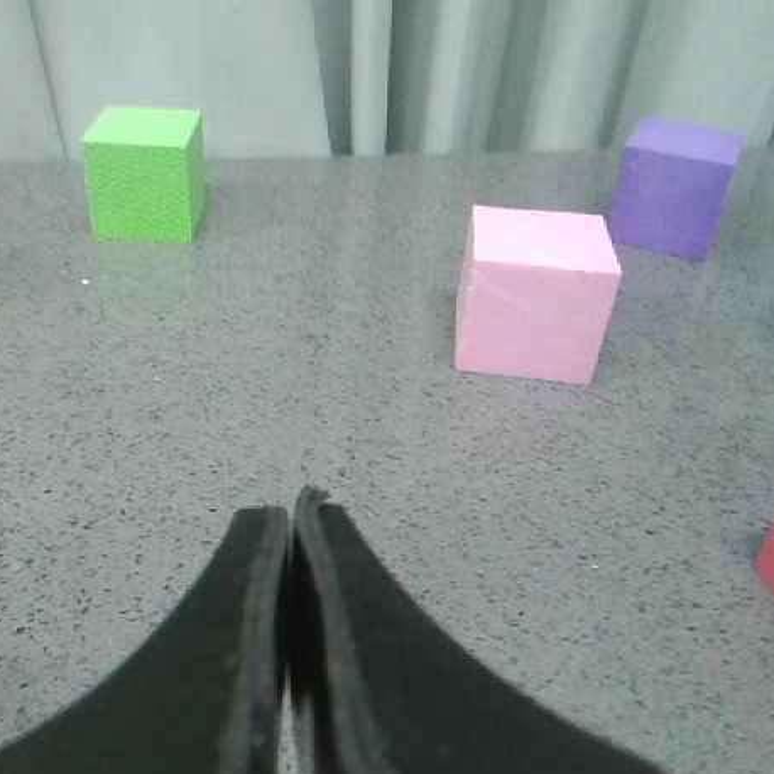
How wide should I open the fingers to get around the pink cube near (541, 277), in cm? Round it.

The pink cube near (541, 277): about 6 centimetres.

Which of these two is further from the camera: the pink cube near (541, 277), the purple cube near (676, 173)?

The purple cube is the more distant one.

